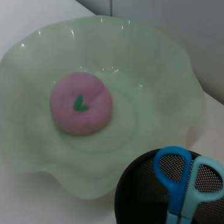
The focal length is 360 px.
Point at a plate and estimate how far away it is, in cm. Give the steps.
Position in the image: (159, 57)
Endpoints: (3, 154), (180, 46)
Apparent span = √((180 - 3)² + (154 - 46)²) = 207 px
True span ≈ 21.3 cm
Depth = focal length · true span / apparent span = 360 · 21.3 / 207 = 37.0 cm
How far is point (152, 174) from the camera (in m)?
0.274
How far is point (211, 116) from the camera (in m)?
0.406
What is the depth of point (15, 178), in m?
0.359
